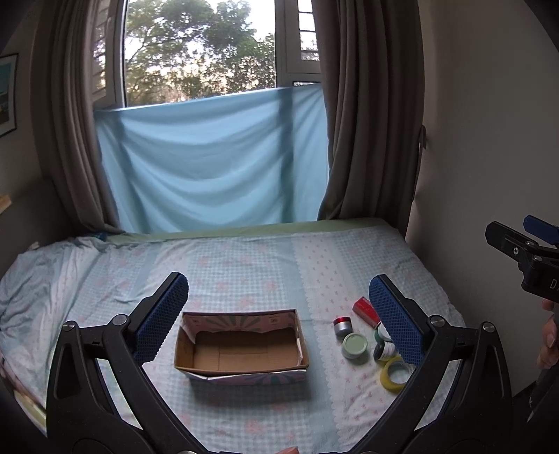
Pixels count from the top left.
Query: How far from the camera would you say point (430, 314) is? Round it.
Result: 53 cm
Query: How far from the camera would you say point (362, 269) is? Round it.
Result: 75 cm
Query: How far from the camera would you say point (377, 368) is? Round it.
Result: 43 cm
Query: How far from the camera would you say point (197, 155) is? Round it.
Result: 103 cm
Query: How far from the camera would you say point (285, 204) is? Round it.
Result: 123 cm
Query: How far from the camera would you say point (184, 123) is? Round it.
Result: 94 cm
